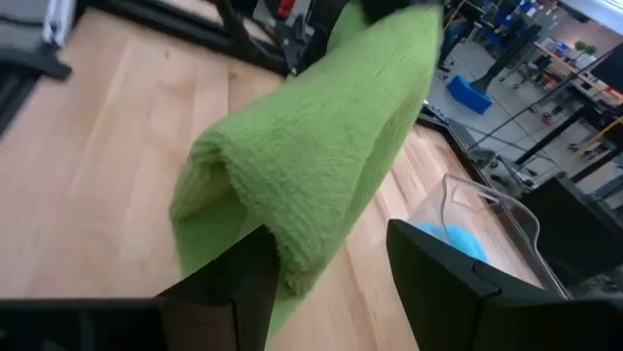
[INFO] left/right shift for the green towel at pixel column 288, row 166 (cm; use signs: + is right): -1.6
